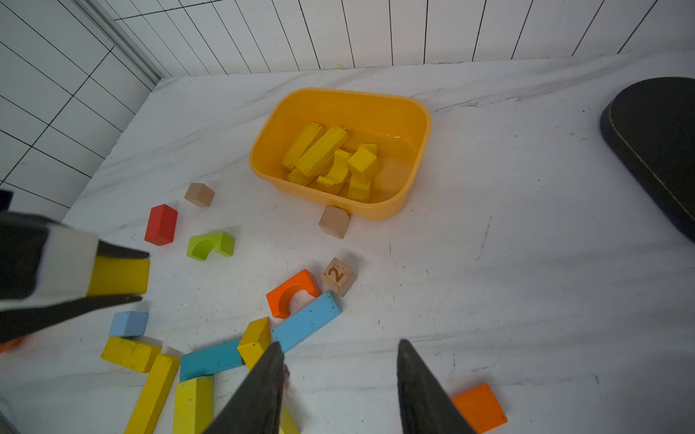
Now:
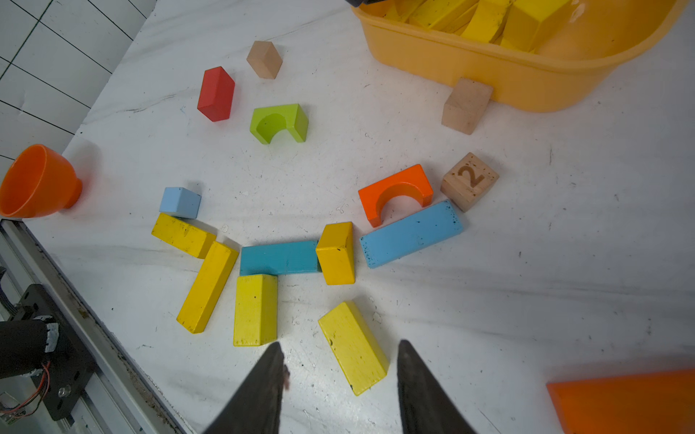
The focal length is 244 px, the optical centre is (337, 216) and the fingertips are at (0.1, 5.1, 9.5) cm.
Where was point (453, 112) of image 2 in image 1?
[325, 228]
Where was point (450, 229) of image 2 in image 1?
[331, 313]
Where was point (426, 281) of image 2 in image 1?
[322, 356]
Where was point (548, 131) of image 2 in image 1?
[387, 231]
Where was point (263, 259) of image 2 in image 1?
[198, 363]
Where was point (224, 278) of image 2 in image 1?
[167, 387]
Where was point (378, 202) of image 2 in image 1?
[281, 301]
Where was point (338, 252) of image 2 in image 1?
[254, 347]
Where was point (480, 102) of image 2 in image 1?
[341, 219]
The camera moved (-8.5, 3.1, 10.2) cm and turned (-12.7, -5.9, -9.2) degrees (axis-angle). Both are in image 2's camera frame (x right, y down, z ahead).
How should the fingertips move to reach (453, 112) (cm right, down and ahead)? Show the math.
Same point in image 1: (325, 228)
Lens distortion: small
Corrected for the turn = (325, 228) rotated by (12.7, 5.9, 9.2) degrees = (353, 174)
Shift in x = 353 - 453 = -100 px
Pixels from centre = 353 - 337 = 16 px
Depth = (focal length * move right - pixels from centre * move ahead) / shift = (244 * (-8.5) - 16 * 10.2) / (-100) = (-2074 - 163.2) / (-100) = -2237.2 / (-100) = 22.4 cm
Right of the camera: about 10.6 cm
Down from the camera: about -8.9 cm
Offset = (right, down, depth) - fingertips = (10.6, -8.9, 22.4) - (0.1, 5.1, 9.5) = (10.5, -14.0, 12.9) cm
Would closing now pinch that exact spot? no
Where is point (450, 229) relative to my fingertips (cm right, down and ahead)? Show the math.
Same point in image 1: (331, 313)
Lens distortion: small
Corrected for the turn = (331, 313) rotated by (12.7, 5.9, 9.2) degrees = (345, 255)
Shift in x = 345 - 450 = -105 px
Pixels from centre = 345 - 337 = 8 px
Depth = (focal length * move right - pixels from centre * move ahead) / shift = (244 * (-8.5) - 8 * 10.2) / (-105) = (-2074 - 81.6) / (-105) = -2155.6 / (-105) = 20.5 cm
Right of the camera = (x - centre x) * depth / focal length = (450 - 337) * 20.5 / 244 = 9.5 cm
Down from the camera = (y - centre y) * depth / focal length = (229 - 216) * 20.5 / 244 = 1.1 cm
Offset = (right, down, depth) - fingertips = (9.5, 1.1, 20.5) - (0.1, 5.1, 9.5) = (9.4, -4.0, 11.0) cm
Would closing now pinch that exact spot? no
